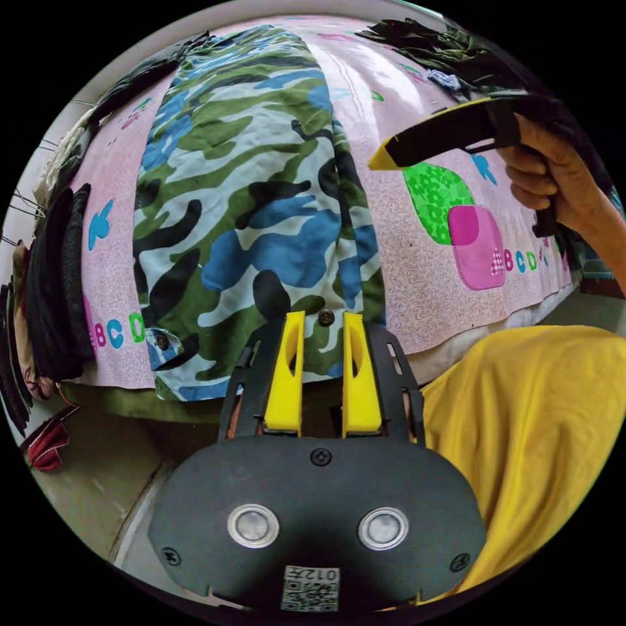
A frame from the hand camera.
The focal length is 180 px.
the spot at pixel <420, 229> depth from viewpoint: 7.6 inches
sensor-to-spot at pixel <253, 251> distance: 6.5 inches
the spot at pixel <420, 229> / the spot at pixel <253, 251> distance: 8.0 inches
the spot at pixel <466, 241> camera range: 8.0 inches
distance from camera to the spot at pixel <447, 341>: 8.7 inches
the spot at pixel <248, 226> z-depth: 6.3 inches
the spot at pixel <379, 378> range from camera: 3.1 inches
